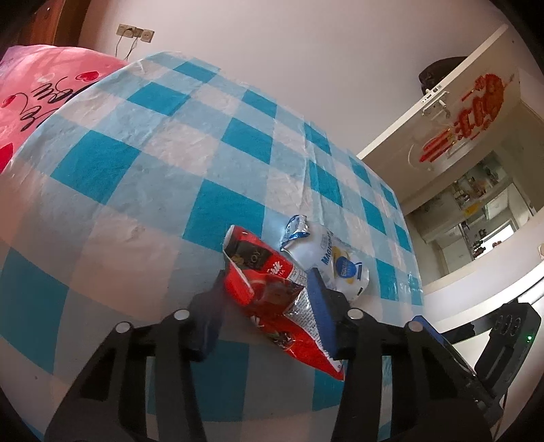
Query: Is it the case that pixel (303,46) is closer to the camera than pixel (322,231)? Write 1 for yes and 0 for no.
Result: 0
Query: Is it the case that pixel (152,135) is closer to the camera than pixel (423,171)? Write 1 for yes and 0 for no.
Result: 1
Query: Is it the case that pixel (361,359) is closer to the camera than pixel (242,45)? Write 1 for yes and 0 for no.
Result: 1
